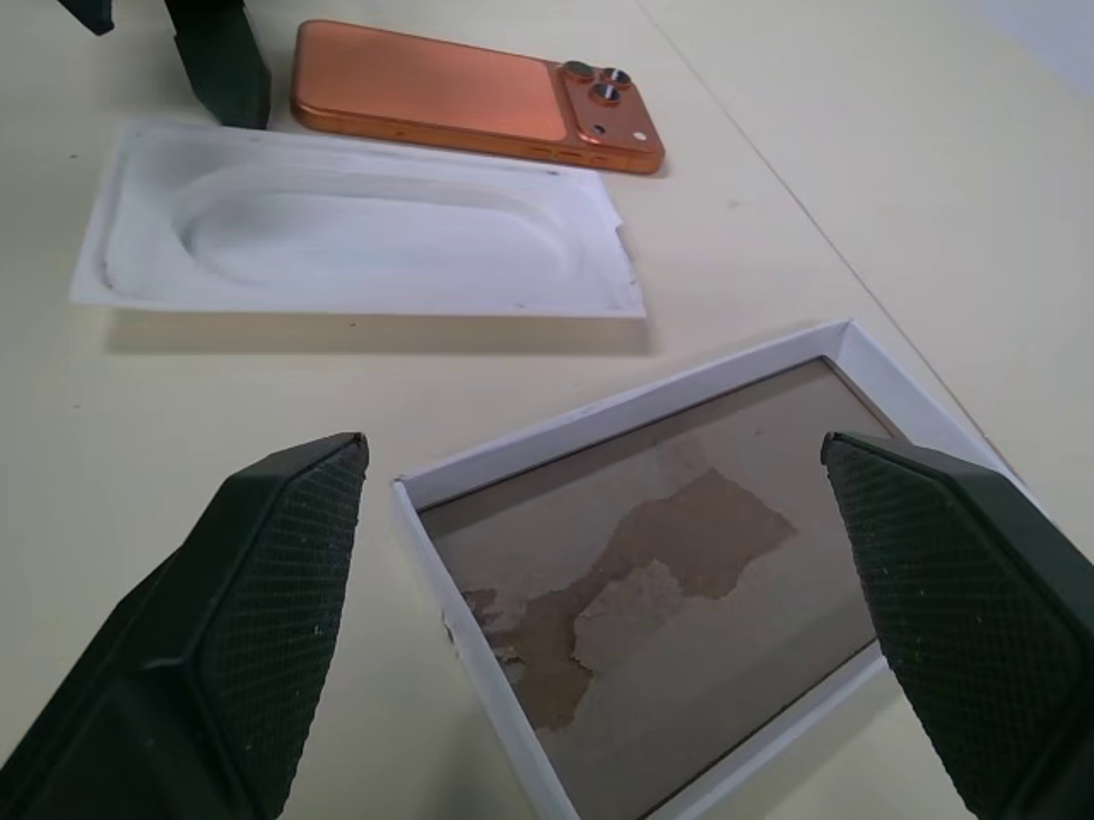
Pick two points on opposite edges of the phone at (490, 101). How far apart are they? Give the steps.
Physical size ≈ 16.1 cm
Edges: (294, 70), (653, 128)
Size in pixels = √((653 − 294)² + (128 − 70)²) = 364 px
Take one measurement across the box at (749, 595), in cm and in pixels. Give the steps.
Physical size ≈ 10.3 cm
Edges: (646, 386), (813, 725)
Size in pixels = √((813 − 646)² + (725 − 386)²) = 378 px
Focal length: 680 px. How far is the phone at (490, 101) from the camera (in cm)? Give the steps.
Depth = focal length × physical size / size in pixels = 680 × 16.1 / 364 = 30.1 cm
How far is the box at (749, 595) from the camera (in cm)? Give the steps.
Depth = focal length × physical size / size in pixels = 680 × 10.3 / 378 = 18.5 cm
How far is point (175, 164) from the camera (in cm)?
23.4
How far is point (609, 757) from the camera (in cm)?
15.3
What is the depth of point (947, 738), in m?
0.072
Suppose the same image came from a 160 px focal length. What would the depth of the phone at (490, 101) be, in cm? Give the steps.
Depth = focal length × physical size / size in pixels = 160 × 16.1 / 364 = 7.1 cm
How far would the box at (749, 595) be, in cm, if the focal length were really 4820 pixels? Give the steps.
Depth = focal length × physical size / size in pixels = 4820 × 10.3 / 378 = 131.3 cm
